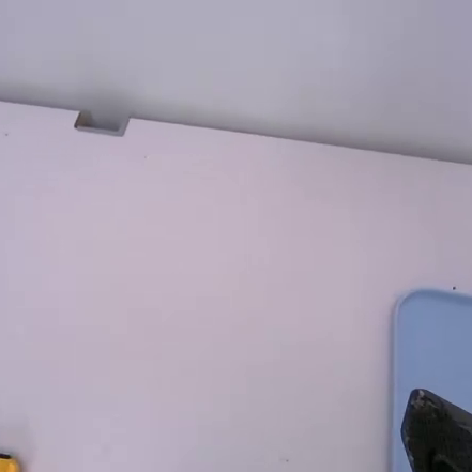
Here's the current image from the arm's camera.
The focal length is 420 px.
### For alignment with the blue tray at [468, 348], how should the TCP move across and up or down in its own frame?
Right 24.7 cm, then down 16.5 cm

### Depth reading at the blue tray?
About 38.1 cm

